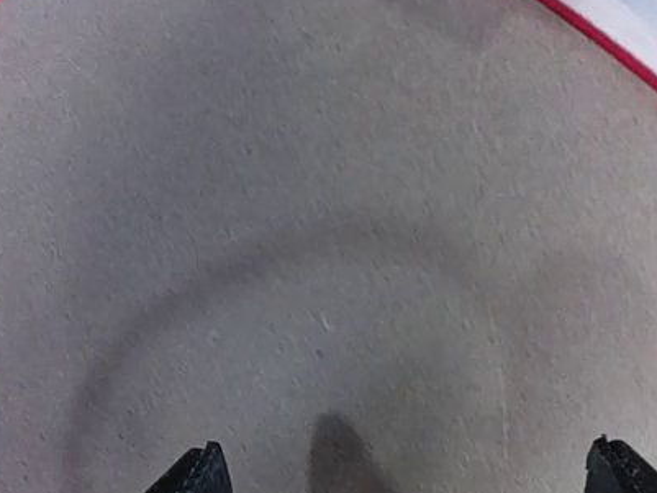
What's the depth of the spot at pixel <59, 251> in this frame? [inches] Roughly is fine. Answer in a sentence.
The spot at pixel <59, 251> appears at a camera distance of 7 in.
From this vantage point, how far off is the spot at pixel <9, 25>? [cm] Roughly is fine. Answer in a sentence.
The z-distance from the camera to the spot at pixel <9, 25> is 20 cm.
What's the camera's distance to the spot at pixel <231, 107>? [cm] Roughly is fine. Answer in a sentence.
The camera is separated from the spot at pixel <231, 107> by 17 cm.
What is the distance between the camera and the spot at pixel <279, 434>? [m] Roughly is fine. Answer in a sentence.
From where the picture was taken, the spot at pixel <279, 434> is about 0.15 m away.
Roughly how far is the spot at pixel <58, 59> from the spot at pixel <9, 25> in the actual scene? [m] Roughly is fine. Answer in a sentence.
The segment joining the spot at pixel <58, 59> and the spot at pixel <9, 25> has a length of 0.04 m.
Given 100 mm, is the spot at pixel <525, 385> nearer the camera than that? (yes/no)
no
